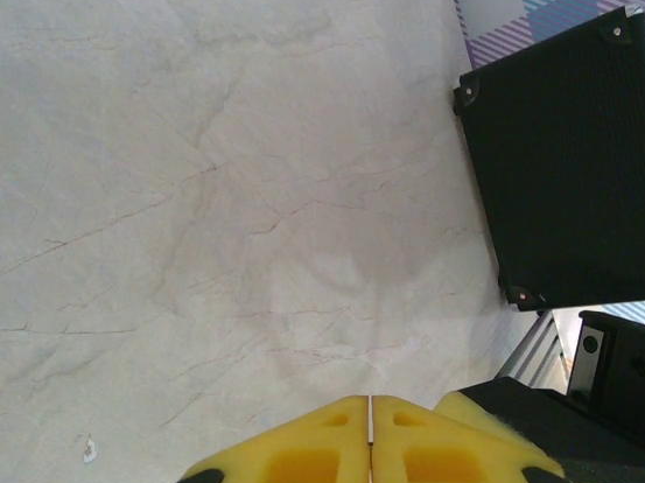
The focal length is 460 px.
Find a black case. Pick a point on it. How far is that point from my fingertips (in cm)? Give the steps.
Where the fingertips would meet: at (370, 421), depth ≈ 9.3 cm
Black case: at (582, 153), depth ≈ 48.0 cm
Forward = object depth − fingertip depth = 48.0 − 9.3 = 38.7 cm
Right of the fingertips ≈ 22.7 cm
Down from the fingertips ≈ -13.5 cm
Straight-line distance = √(forward² + right² + down²) = √(38.7² + 22.7² + (-13.5)²) = 46.9 cm
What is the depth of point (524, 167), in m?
0.52
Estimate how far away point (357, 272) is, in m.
0.37
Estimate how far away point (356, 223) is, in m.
0.38
